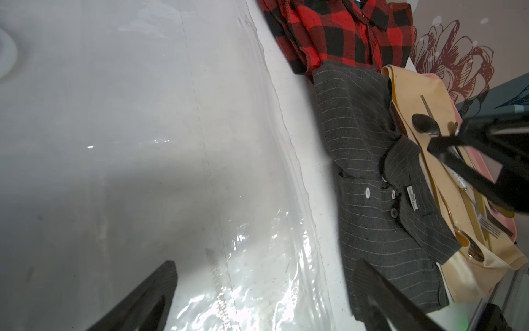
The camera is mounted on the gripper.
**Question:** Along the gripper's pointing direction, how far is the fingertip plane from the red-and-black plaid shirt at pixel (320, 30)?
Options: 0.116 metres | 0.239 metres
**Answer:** 0.239 metres

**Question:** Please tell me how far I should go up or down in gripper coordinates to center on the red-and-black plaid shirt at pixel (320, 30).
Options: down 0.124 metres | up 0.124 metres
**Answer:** up 0.124 metres

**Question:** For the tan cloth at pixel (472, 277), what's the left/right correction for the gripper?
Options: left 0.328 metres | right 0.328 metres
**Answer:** right 0.328 metres

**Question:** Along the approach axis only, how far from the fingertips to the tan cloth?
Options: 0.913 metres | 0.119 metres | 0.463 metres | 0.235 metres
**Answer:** 0.119 metres

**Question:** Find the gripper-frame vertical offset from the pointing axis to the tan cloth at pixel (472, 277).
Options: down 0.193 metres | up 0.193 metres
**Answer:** down 0.193 metres

